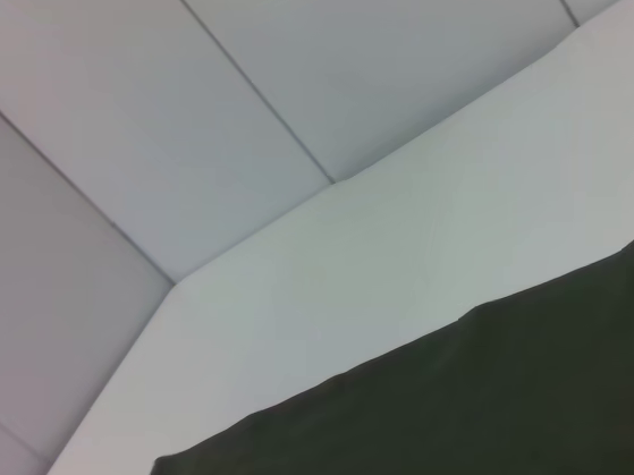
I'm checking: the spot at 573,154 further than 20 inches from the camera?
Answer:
Yes
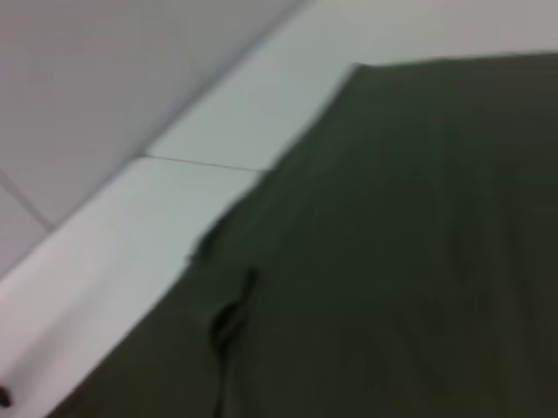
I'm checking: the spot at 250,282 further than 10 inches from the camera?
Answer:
Yes
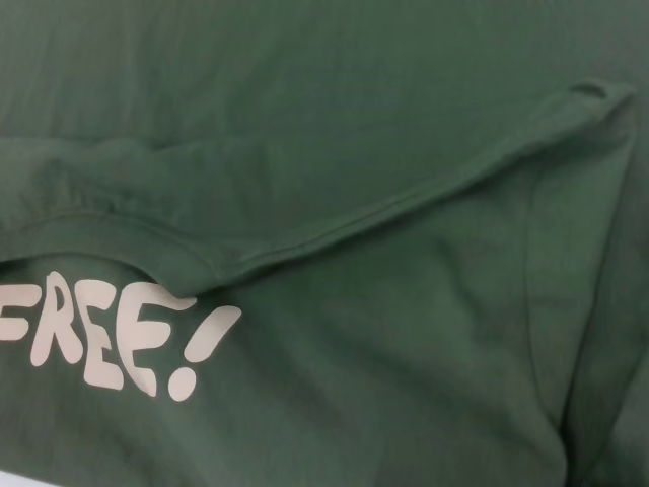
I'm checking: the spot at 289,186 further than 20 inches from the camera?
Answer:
No
